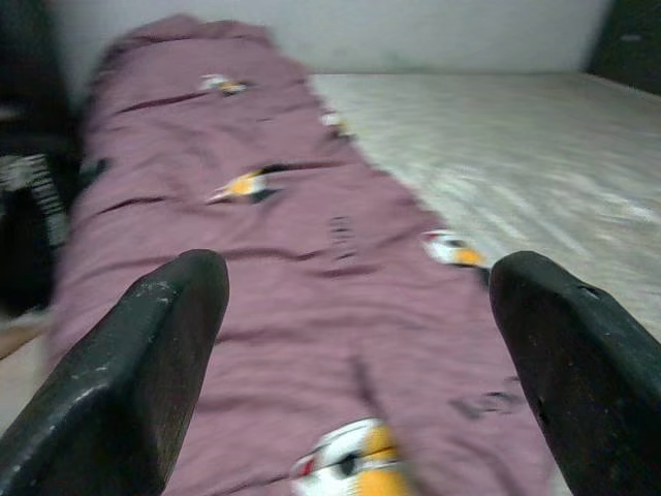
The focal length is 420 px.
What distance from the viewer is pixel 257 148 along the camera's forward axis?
2.428ft

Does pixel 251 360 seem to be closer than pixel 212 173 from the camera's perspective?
Yes

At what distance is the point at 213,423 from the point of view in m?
0.323

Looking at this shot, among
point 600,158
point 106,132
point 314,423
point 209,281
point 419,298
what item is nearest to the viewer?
point 209,281

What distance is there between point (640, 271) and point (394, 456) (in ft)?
1.548

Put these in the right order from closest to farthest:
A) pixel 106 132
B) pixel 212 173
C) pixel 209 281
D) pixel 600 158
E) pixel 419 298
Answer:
pixel 209 281
pixel 419 298
pixel 212 173
pixel 106 132
pixel 600 158

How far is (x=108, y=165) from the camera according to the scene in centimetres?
67.6

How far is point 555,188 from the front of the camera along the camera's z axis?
2.507 ft

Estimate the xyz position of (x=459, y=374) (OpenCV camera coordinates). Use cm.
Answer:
(10.0, 10.2, 33.3)

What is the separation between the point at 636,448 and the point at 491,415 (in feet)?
0.855

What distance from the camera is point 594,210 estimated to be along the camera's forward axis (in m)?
0.703

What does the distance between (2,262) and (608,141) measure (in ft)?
4.550

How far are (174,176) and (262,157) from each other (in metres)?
0.147

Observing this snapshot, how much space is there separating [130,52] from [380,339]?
1002mm

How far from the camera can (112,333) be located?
63mm

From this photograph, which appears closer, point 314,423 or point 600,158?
point 314,423

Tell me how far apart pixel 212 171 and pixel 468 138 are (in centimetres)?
57.7

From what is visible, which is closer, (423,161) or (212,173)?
(212,173)

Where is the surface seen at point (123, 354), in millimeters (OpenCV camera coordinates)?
(-30, 15, 59)

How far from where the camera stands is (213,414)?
0.329m

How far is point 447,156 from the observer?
2.761ft

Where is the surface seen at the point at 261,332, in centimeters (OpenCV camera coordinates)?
(-6.7, 8.0, 39.4)

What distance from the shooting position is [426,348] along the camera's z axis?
0.371 metres
